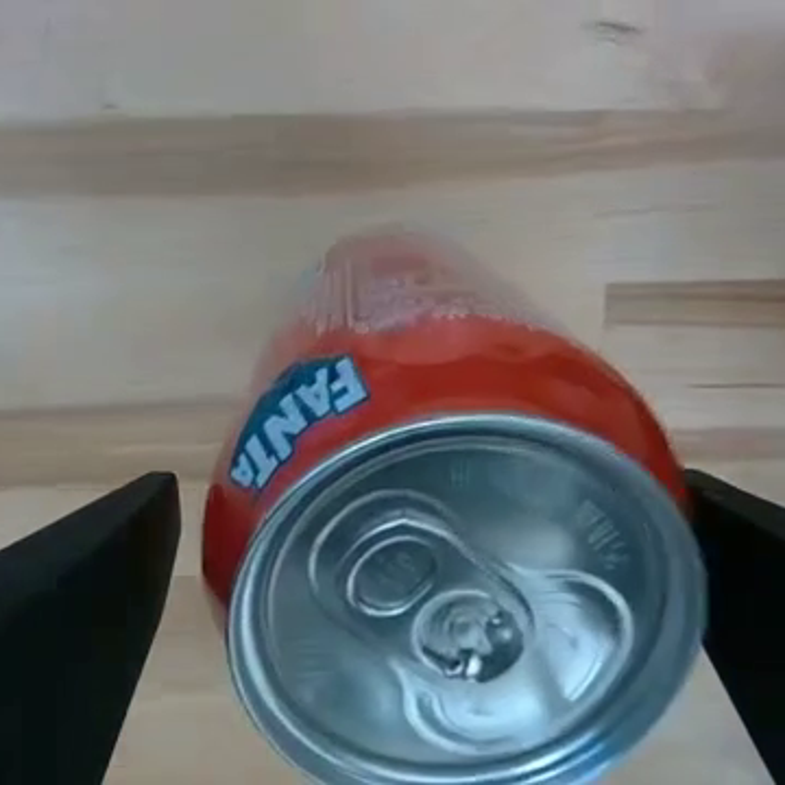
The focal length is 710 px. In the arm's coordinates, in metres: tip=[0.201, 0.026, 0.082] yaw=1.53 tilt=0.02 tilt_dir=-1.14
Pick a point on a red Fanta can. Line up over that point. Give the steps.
Red Fanta can: at (450, 578)
Where the gripper would land: (434, 508)
Offset right in the image ≈ 0.000 m
Offset up in the image ≈ 0.005 m, ignoring height (the point only appears below the landing spot because of the viewpoint)
Image right, in the arm's axes = (cos(yaw), sin(yaw)) = (cos(1.53), sin(1.53)) = (0.041, 0.999)
Image up, in the arm's axes = (-sin(yaw), cos(yaw)) = (-0.999, 0.041)
Move = offset right × image right + offset up × image up = 0.000 × (0.041, 0.999) + 0.005 × (-0.999, 0.041) = (-0.005, 0.000) m
New position = tip + move = (0.201, 0.026) + (-0.005, 0.000) = (0.196, 0.026) m
Distance to move = √((-0.005)² + 0.000²) = 0.005 m
Lined up already (within 0.02 m)? 0.005 < 0.02, so yes
